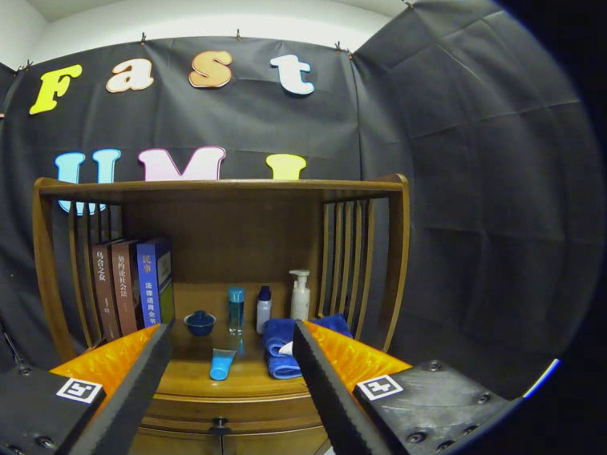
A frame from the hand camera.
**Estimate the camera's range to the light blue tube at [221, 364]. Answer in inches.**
16.1 inches

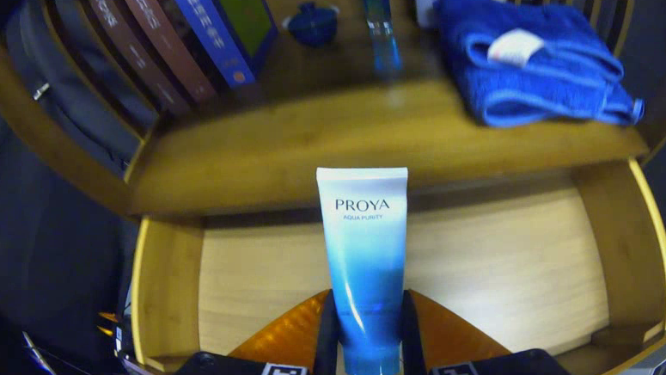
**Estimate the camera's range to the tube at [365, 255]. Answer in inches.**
4.7 inches

